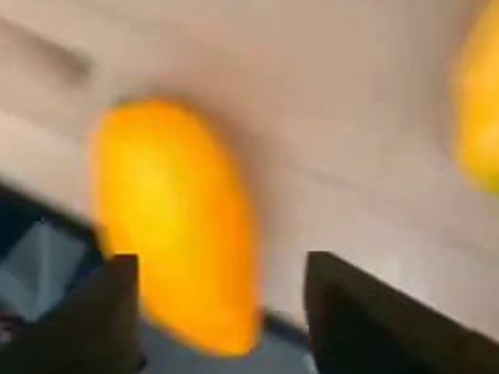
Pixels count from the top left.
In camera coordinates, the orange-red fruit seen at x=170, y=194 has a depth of twenty-one centimetres.
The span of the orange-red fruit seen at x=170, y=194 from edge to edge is six centimetres.
